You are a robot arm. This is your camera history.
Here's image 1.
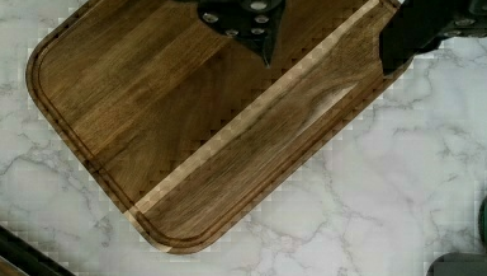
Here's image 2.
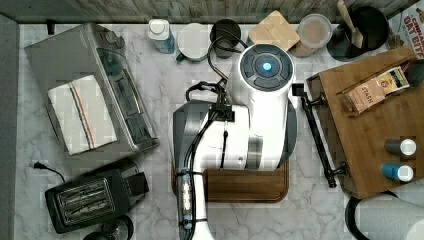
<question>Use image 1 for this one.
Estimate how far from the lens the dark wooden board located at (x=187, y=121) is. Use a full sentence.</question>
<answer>Measured from the camera, the dark wooden board located at (x=187, y=121) is 44.7 centimeters away.</answer>
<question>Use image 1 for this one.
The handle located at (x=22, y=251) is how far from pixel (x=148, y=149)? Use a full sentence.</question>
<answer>A string stretched from pixel (x=148, y=149) to the handle located at (x=22, y=251) would measure 15.5 centimeters.</answer>
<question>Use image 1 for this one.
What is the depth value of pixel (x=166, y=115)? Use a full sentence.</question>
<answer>Pixel (x=166, y=115) is at a depth of 45.0 centimeters.</answer>
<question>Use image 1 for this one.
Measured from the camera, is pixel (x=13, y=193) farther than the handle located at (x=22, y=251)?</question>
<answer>Yep</answer>
